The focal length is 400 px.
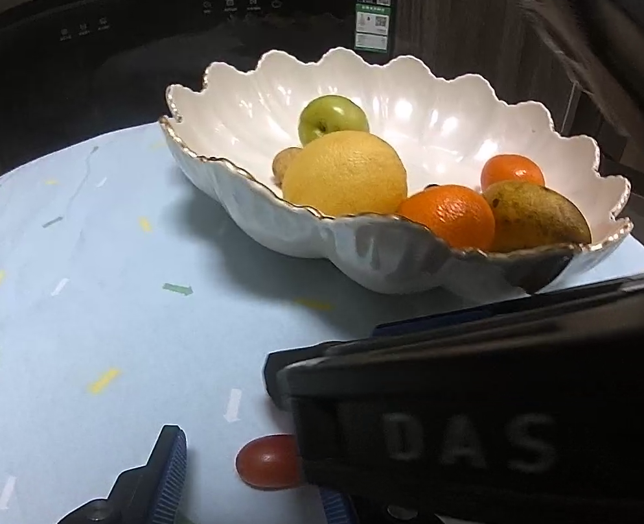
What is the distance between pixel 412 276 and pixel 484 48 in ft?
1.647

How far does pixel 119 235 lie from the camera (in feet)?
0.687

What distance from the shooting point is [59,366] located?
0.137 meters

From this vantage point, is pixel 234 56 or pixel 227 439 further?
pixel 234 56

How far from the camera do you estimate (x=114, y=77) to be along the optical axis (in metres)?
0.440

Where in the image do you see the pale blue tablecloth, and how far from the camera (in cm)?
(27, 296), 16.6 cm

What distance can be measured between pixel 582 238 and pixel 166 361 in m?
0.186

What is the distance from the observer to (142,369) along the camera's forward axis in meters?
0.144

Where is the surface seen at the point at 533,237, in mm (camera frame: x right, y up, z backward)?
(95, 14, -161)

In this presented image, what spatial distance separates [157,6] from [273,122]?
28.8 cm

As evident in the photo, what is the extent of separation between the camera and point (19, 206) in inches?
9.10

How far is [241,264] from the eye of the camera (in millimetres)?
199

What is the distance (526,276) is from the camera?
13.3cm

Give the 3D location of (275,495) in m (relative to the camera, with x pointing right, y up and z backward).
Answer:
(-0.013, -0.075, -0.113)

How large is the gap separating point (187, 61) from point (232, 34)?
0.068 metres

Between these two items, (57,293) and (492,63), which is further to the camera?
(492,63)

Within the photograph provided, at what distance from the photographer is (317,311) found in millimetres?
179

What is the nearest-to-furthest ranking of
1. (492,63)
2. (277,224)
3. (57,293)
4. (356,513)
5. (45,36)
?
(356,513)
(277,224)
(57,293)
(45,36)
(492,63)
